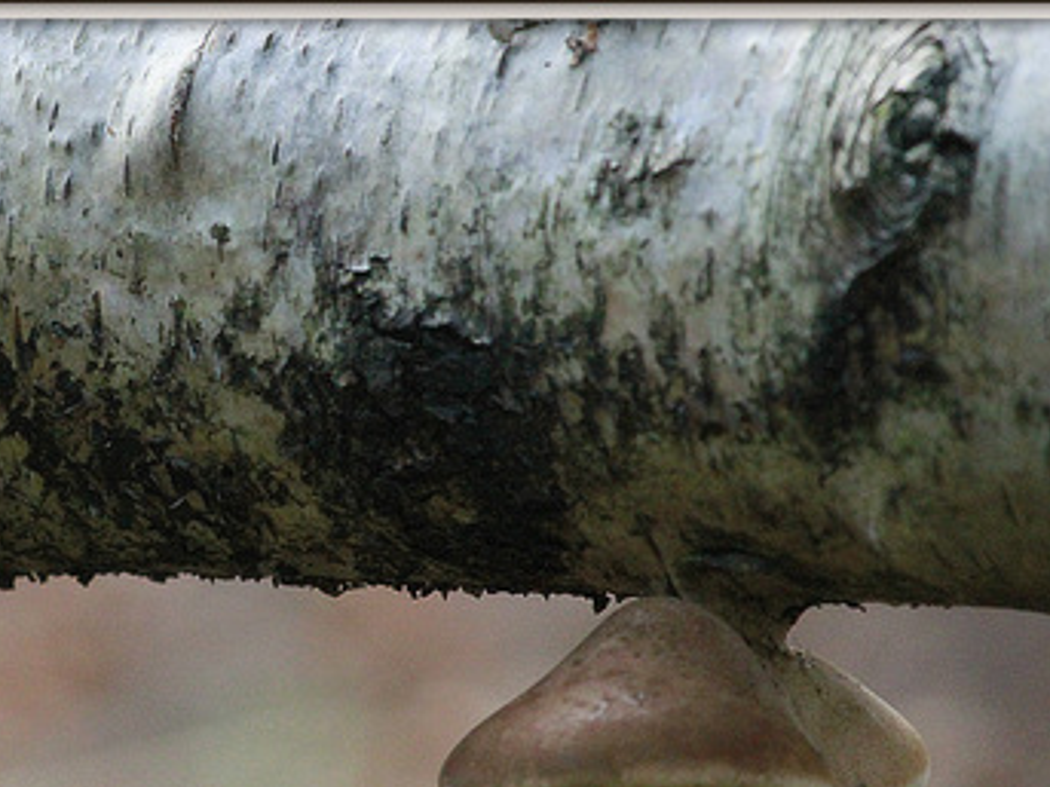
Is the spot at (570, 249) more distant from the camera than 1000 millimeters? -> No
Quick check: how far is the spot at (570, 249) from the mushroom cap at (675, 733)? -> 87 millimeters
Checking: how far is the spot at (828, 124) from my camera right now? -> 477 millimeters
